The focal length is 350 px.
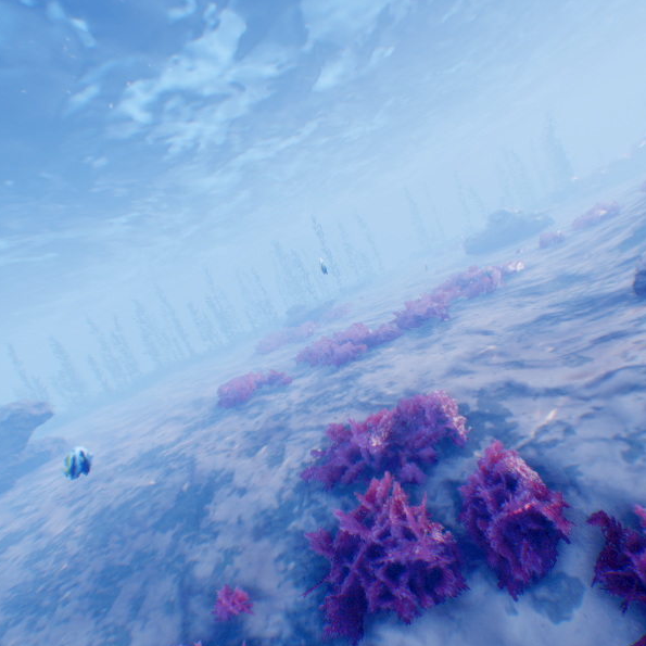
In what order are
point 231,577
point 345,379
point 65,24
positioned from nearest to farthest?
point 231,577, point 345,379, point 65,24

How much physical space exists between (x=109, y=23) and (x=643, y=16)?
4560cm

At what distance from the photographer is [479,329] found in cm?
849

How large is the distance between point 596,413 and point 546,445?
687 mm

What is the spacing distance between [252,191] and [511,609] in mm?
34894

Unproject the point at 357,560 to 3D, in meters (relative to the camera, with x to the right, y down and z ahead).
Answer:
(0.39, 2.68, 3.88)

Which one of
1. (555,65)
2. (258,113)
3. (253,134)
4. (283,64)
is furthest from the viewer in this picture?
(555,65)

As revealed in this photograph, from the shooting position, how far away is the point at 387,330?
11164 mm

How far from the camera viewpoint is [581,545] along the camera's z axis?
3232 mm

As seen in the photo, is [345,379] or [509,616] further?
[345,379]

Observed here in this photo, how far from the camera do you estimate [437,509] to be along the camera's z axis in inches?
169

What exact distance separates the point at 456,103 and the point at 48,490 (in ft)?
134

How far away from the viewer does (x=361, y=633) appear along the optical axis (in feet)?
11.7

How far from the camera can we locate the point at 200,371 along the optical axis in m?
24.0

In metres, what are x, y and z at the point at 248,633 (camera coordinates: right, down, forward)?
(-0.88, 3.66, 4.05)

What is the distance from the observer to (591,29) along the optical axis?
97.5 ft

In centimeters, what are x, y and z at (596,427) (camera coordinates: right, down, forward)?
(311, 119, 394)

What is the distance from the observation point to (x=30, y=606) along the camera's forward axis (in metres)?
5.56

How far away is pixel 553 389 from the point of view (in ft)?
15.9

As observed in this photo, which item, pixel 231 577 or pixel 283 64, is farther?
pixel 283 64

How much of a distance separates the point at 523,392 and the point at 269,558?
4.33 meters

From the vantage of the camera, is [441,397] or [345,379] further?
[345,379]

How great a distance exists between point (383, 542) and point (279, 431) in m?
4.06
